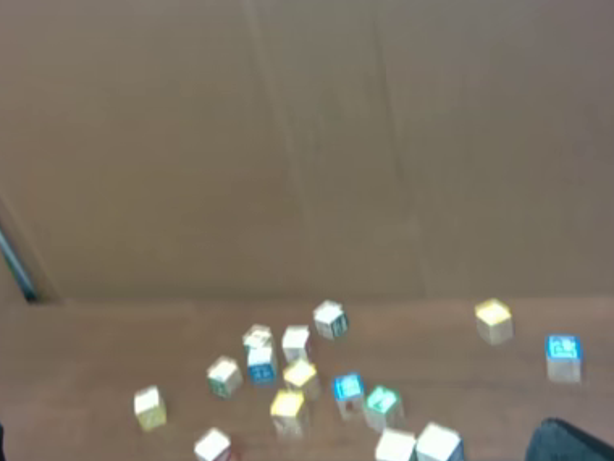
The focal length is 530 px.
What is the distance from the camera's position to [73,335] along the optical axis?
892 mm

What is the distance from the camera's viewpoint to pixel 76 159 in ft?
2.871

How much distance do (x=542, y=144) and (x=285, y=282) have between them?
411 millimetres

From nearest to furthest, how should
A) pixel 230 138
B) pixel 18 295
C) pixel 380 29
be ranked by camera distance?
pixel 380 29
pixel 230 138
pixel 18 295

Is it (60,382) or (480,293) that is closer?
(480,293)

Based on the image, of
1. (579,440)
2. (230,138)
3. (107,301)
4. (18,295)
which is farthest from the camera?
(18,295)

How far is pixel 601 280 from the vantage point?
0.634m

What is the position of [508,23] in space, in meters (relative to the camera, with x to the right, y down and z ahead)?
(0.200, -0.206, 0.541)

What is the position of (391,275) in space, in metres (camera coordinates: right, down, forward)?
(0.117, 0.063, 0.736)

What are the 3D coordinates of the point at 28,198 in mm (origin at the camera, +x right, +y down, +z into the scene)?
(-542, -63, 989)

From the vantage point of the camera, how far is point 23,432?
680mm

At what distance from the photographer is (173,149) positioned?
0.777 m

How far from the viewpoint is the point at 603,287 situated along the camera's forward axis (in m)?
0.637

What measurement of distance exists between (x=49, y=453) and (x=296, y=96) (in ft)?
1.783

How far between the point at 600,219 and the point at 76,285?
94.3cm

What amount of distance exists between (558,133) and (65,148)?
740 millimetres

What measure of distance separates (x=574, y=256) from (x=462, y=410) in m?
0.238

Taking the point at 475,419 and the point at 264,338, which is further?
the point at 264,338

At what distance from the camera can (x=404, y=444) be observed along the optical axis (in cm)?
47.8

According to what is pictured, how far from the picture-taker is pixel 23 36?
78.6 cm

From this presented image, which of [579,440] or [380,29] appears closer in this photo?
[579,440]

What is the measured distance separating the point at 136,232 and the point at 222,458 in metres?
0.491

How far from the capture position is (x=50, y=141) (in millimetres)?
878
